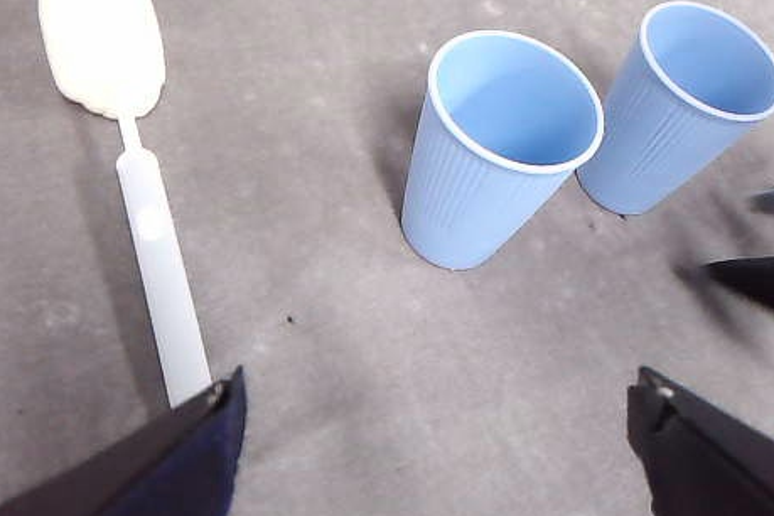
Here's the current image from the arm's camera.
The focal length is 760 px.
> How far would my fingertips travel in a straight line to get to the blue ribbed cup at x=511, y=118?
roughly 284 mm
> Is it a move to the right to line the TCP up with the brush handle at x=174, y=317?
no
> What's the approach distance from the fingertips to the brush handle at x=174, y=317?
roughly 189 mm
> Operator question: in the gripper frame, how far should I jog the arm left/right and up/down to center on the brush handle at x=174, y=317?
left: 116 mm, down: 78 mm
